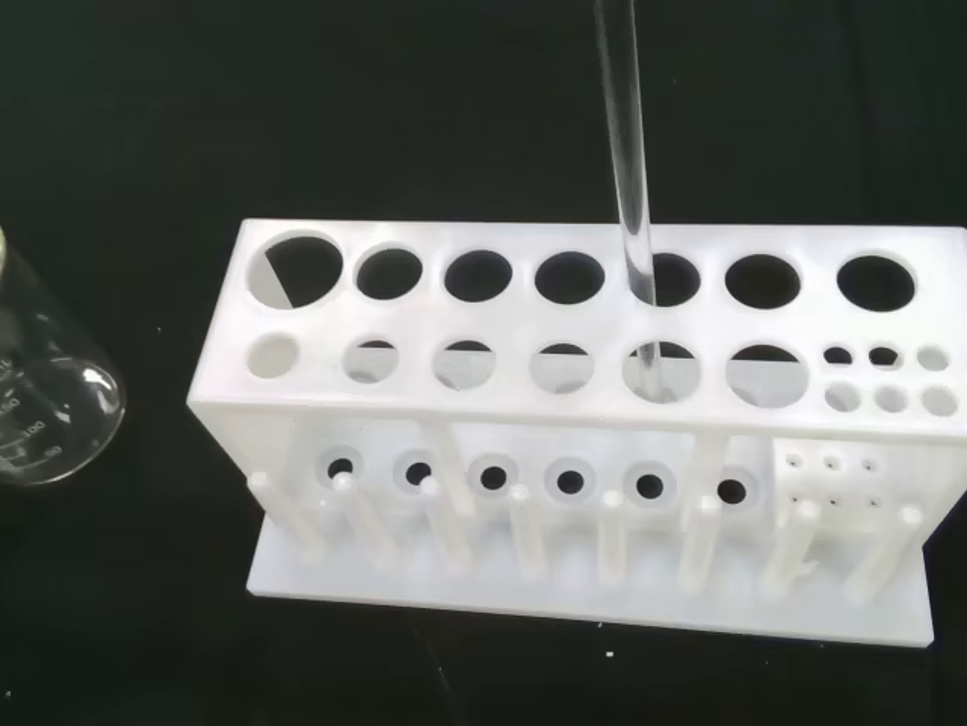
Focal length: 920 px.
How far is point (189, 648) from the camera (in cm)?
32.6
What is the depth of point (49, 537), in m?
0.354
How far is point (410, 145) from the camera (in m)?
0.443
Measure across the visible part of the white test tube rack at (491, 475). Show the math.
True size ≈ 13.1 cm
Edge pixels: (575, 618), (580, 226)
Size in pixels = sqrt((580 - 575)^2 + (618 - 226)^2) = 392 px
